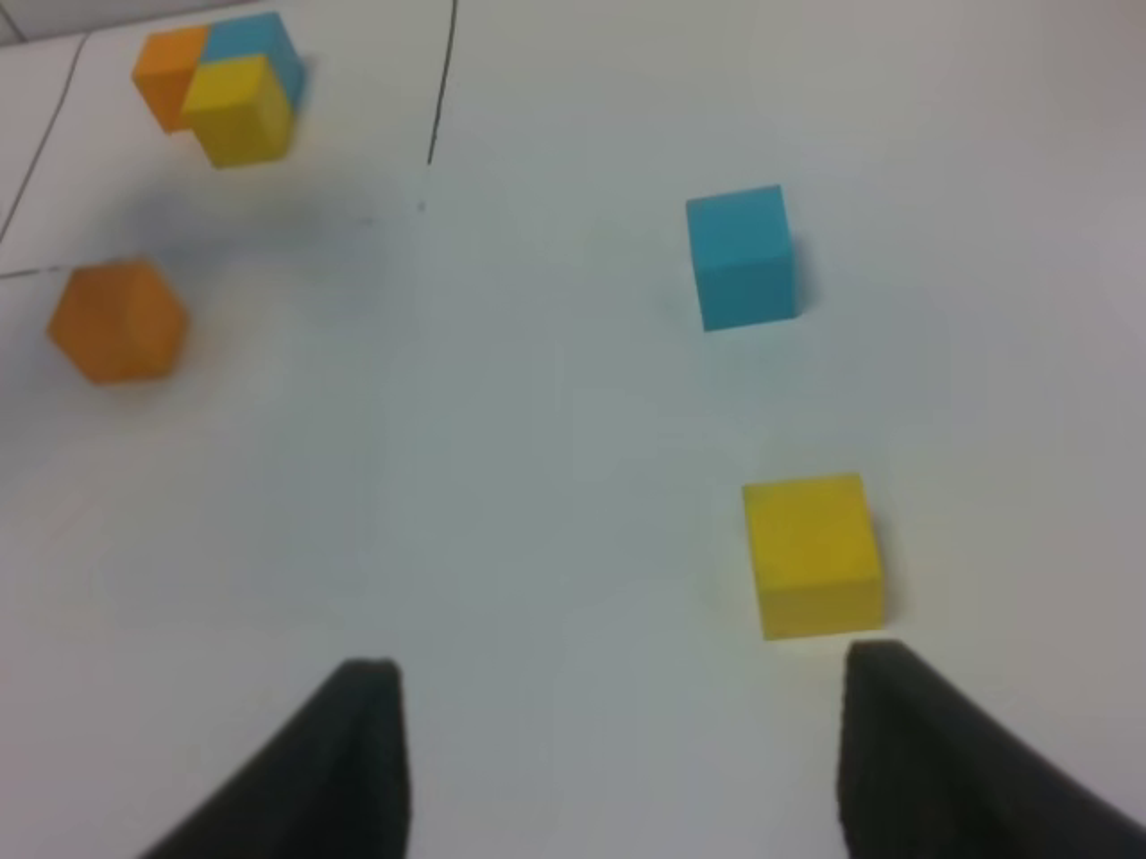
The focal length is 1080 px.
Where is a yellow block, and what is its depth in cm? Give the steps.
Pixel: (810, 557)
Opposite edges: (807, 479), (825, 633)
Size in the image = √((825 − 807)² + (633 − 479)²) = 155 px
Actual size ≈ 5.3 cm
Distance = focal length × actual size / size in the image = 1080 × 5.3 / 155 = 36.9 cm
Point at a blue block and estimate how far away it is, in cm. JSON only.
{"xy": [744, 256], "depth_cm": 43.1}
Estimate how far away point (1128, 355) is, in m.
0.410
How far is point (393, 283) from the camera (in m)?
0.517
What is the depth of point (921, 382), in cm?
42.2
